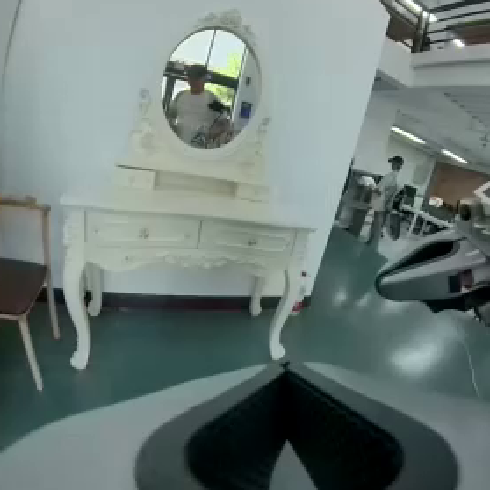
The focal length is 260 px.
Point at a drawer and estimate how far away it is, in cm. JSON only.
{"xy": [153, 230], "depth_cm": 91.1}
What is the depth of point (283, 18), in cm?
109.9
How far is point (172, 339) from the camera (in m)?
1.364
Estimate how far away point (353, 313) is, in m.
2.108
